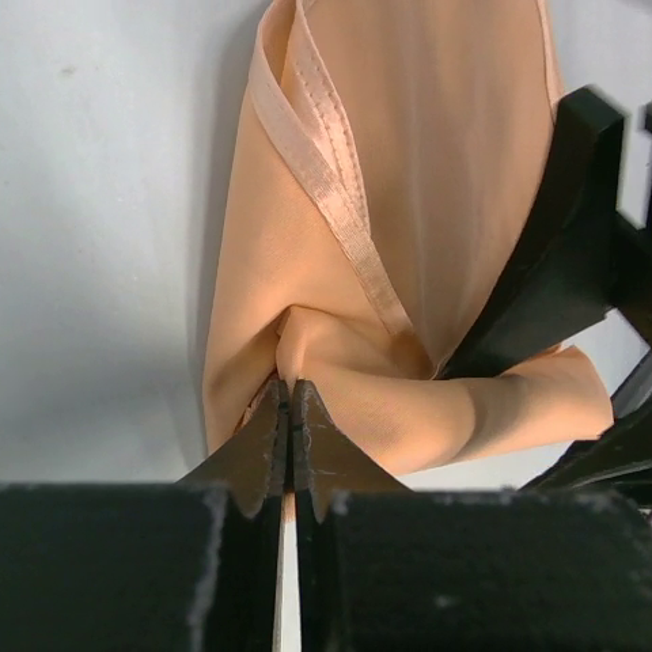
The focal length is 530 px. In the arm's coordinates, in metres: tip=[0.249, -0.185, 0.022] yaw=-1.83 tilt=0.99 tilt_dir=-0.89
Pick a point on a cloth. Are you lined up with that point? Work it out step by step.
Cloth: pixel (395, 125)
Going straight down, the gripper lands at: (265, 386)
Gap right in the picture ≈ 0.045 m
Gap up in the picture ≈ 0.079 m
Picture right, in the arm's axes = (cos(yaw), sin(yaw)) = (cos(-1.83), sin(-1.83)) = (-0.256, -0.967)
Picture up, in the arm's axes = (-sin(yaw), cos(yaw)) = (0.967, -0.256)
Move = gap right * picture right + gap up * picture up = 0.045 * (-0.256, -0.967) + 0.079 * (0.967, -0.256) = (0.065, -0.064) m
Target = tip + move = (0.249, -0.185) + (0.065, -0.064) = (0.314, -0.249) m
Distance to move = sqrt(0.065^2 + (-0.064)^2) = 0.091 m
Lined up (within 0.02 m)? 0.091 >= 0.02, so no
